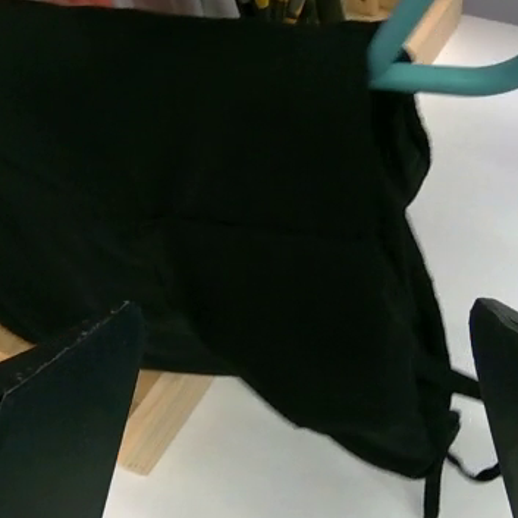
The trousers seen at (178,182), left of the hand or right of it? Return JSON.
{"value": "left"}
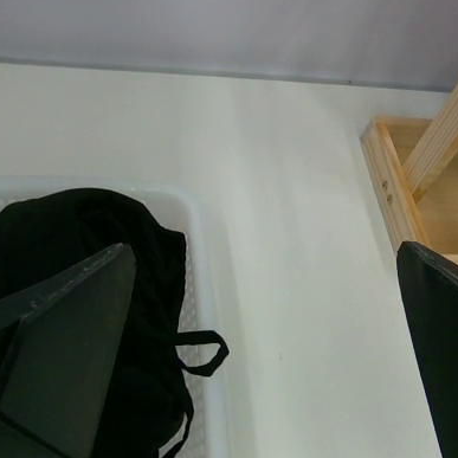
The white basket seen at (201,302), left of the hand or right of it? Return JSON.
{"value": "left"}
